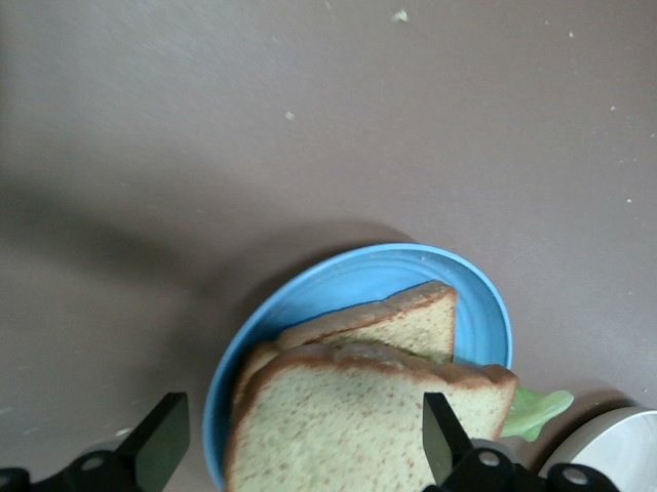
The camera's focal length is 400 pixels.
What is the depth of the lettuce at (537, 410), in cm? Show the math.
True span: about 4.2 cm
Edge pixels: (532, 441), (541, 394)
Span in the image = sqrt((541 - 532)^2 + (441 - 394)^2) = 48 px
Depth = focal length * true span / span in the image = 400 * 4.2 / 48 = 35.0 cm
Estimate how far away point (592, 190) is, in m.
0.280
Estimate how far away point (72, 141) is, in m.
0.164
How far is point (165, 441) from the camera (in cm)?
12.9
